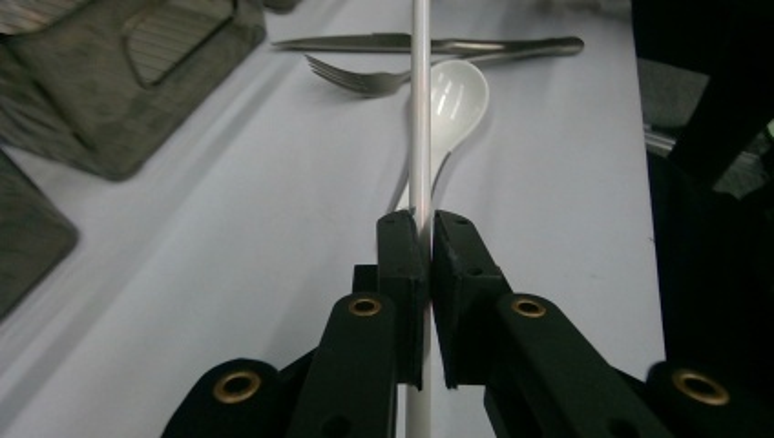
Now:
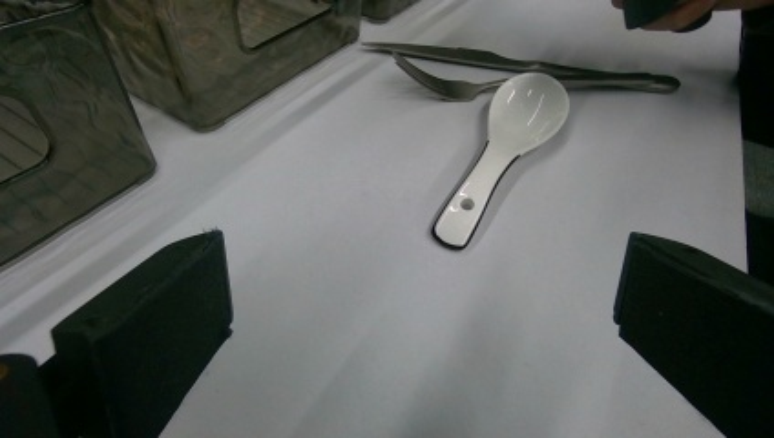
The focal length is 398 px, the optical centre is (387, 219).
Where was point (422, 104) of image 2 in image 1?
[347, 106]
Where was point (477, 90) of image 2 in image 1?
[398, 81]
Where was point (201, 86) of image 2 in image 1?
[107, 137]
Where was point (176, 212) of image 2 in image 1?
[115, 281]
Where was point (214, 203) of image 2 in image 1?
[154, 262]
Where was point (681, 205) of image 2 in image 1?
[596, 173]
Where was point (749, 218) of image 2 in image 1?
[651, 174]
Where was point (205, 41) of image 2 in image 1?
[99, 90]
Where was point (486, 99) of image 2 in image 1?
[409, 91]
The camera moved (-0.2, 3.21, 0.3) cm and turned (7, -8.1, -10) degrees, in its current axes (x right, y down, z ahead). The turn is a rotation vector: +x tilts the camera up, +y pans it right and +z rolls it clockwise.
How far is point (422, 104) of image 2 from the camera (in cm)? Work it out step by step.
Same point in image 1: (347, 106)
Lens distortion: small
With the camera's turn undone = (347, 106) rotated by (-7, 8.1, 10) degrees = (419, 157)
Shift in y = 157 - 104 = 53 px
Pixels from centre = 157 - 219 = -62 px
Depth = (focal length · move down - pixels from centre · move ahead) / shift = (398 · 3.21 - (-62) · 0.3) / 53 = (1277.58 - (-18.6)) / 53 = 1296.18 / 53 = 24.5 cm
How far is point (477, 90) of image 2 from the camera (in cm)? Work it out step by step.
Same point in image 1: (398, 81)
Lens distortion: small
With the camera's turn undone = (398, 81) rotated by (-7, 8.1, 10) degrees = (473, 140)
Shift in y = 140 - 90 = 50 px
Pixels from centre = 140 - 219 = -79 px
Depth = (focal length · move down - pixels from centre · move ahead) / shift = (398 · 3.21 - (-79) · 0.3) / 50 = (1277.58 - (-23.7)) / 50 = 1301.28 / 50 = 26.0 cm
